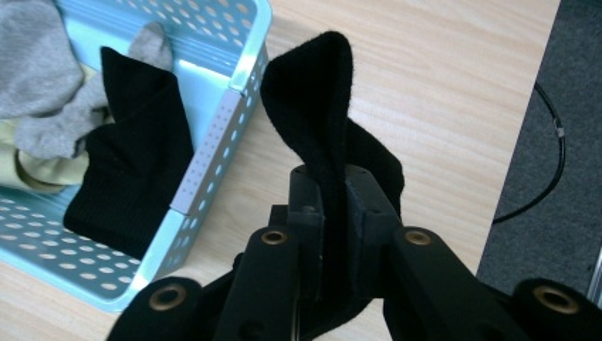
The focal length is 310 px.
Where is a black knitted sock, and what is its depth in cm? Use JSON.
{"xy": [138, 148], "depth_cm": 23.6}
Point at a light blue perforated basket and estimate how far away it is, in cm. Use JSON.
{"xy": [216, 29], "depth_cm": 24.9}
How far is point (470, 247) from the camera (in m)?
0.24
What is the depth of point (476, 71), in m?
0.27
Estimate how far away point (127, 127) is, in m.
0.23
